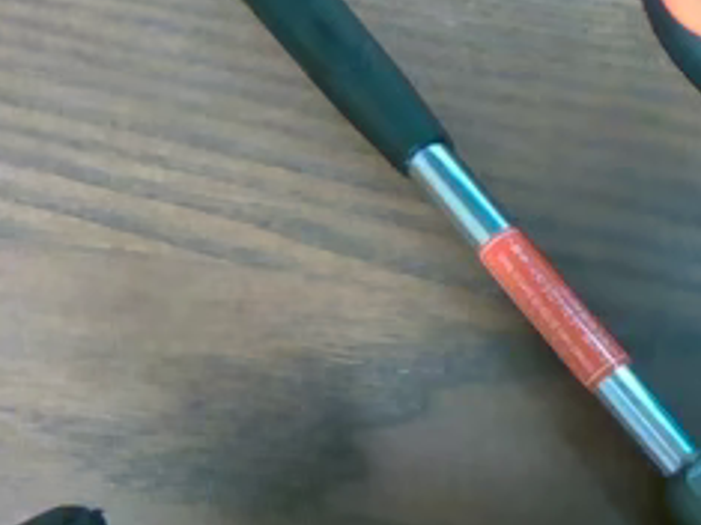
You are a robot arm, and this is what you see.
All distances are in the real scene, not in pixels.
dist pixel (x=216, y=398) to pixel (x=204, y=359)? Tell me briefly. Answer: Around 8 millimeters, point to point.
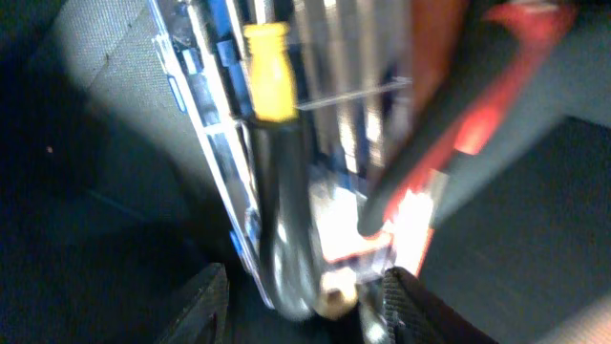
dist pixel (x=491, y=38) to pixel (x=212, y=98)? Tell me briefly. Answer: Around 84 millimeters, point to point.
